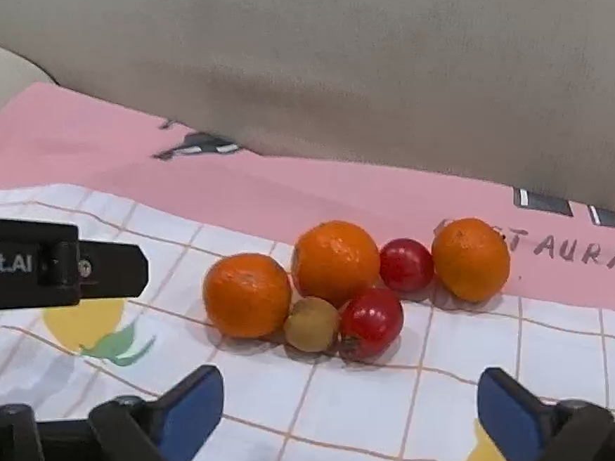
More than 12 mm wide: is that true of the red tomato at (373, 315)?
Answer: yes
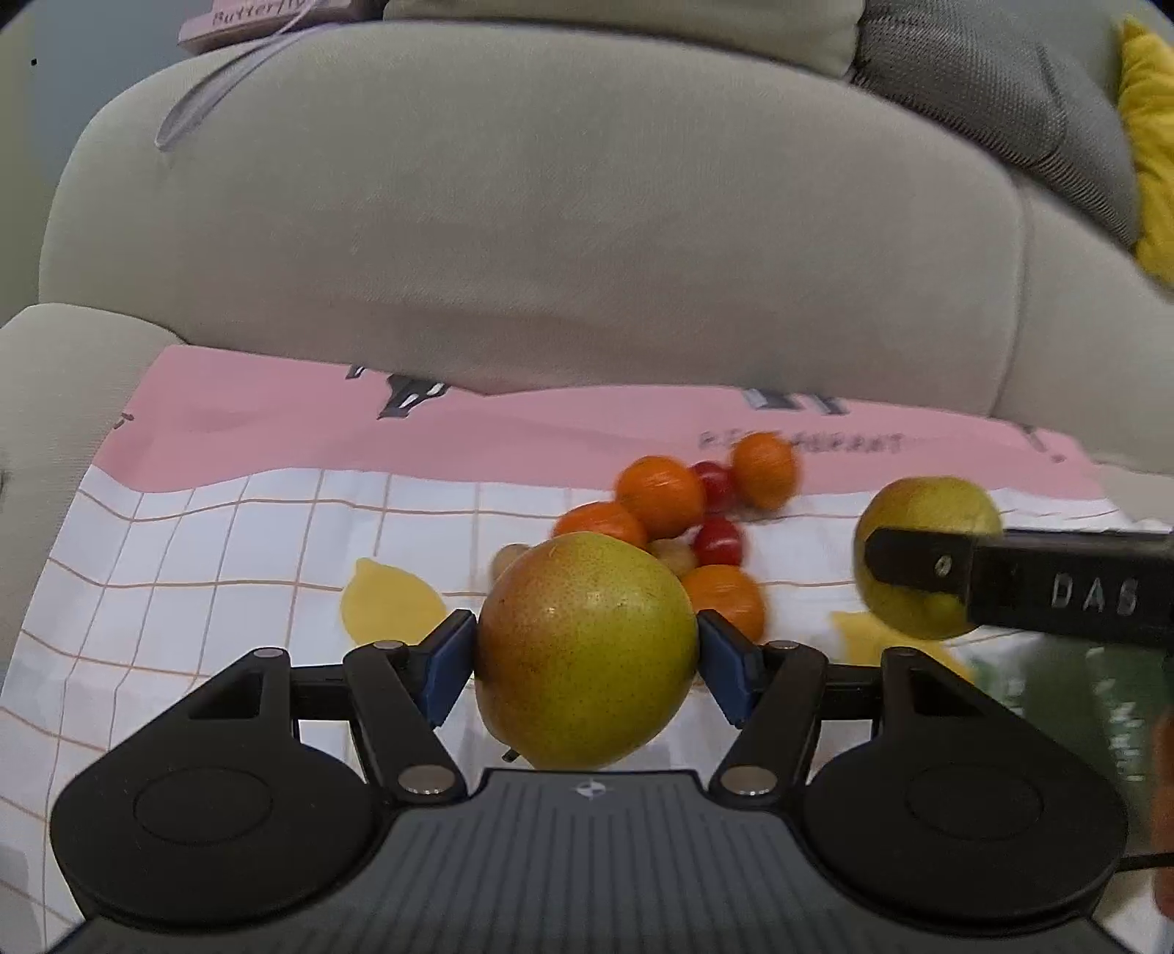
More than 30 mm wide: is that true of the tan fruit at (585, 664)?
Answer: yes
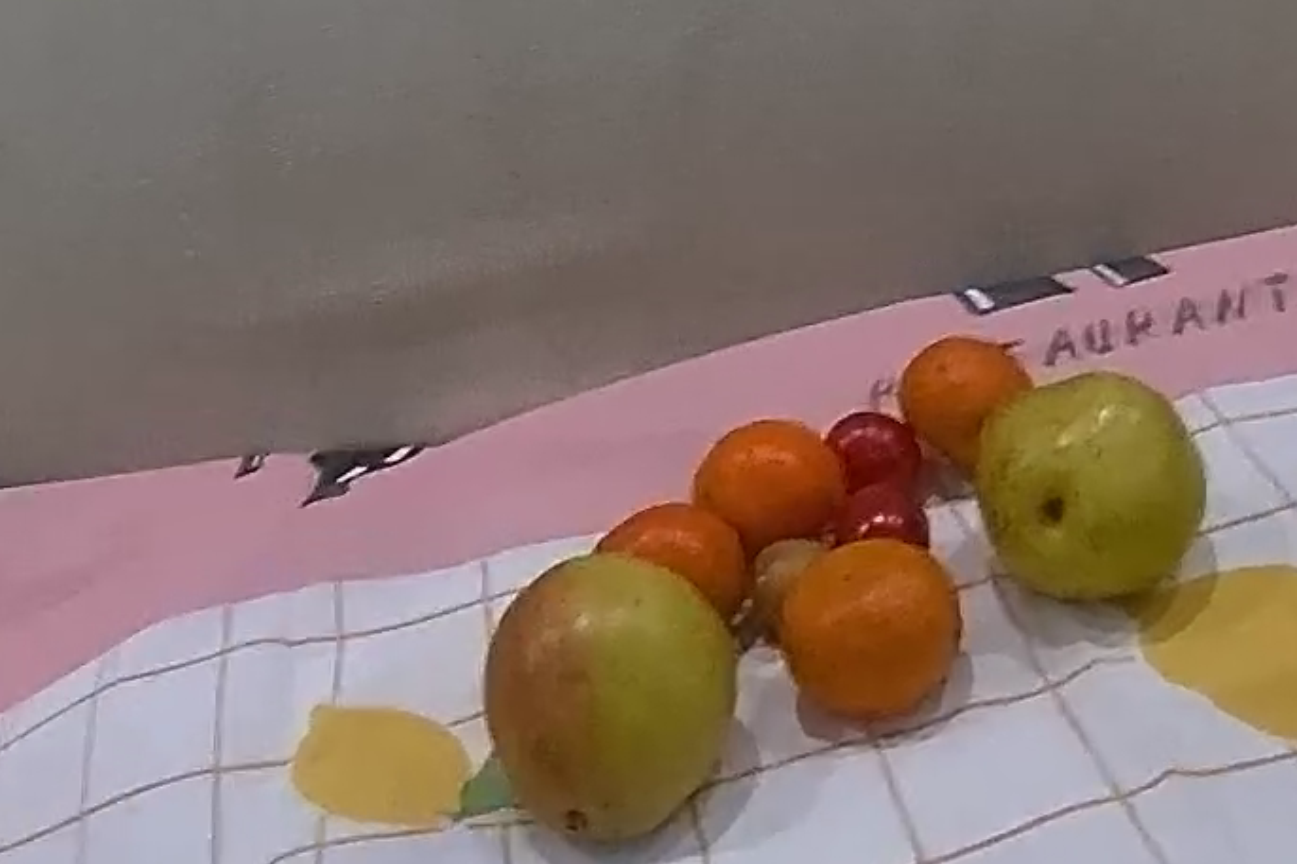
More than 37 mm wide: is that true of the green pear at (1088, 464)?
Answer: yes
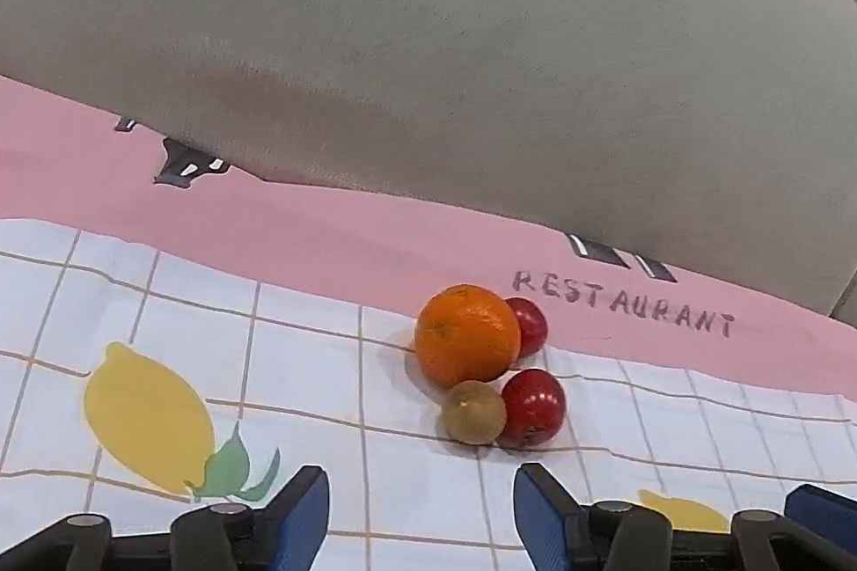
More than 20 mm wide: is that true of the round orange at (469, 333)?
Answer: yes
